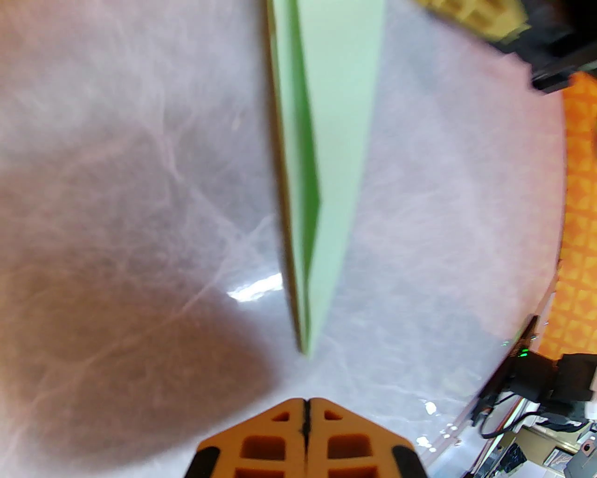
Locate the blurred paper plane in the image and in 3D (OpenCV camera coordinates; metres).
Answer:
[335, 140], at (0.012, -0.032, 0.087)

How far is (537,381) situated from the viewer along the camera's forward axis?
259mm

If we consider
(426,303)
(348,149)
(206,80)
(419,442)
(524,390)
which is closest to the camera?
(206,80)

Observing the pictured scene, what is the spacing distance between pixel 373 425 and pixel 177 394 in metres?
0.056

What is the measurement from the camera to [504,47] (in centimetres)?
7.7

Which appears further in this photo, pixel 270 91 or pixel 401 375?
pixel 401 375

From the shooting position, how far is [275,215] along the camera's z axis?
84 mm

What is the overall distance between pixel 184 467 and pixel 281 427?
0.052 m

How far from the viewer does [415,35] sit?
0.319ft

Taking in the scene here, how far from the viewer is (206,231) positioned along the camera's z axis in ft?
0.245

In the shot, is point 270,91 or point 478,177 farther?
point 478,177

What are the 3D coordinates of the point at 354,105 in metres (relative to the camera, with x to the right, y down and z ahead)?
(0.018, -0.045, 0.088)

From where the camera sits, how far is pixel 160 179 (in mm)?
65

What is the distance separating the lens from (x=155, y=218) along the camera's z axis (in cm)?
6.7

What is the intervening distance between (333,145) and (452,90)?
0.266 ft

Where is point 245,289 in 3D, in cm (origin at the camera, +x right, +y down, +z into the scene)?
(-1.3, 1.1, 8.4)

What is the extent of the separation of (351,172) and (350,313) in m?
0.049

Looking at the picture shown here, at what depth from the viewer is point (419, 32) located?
9.8 centimetres
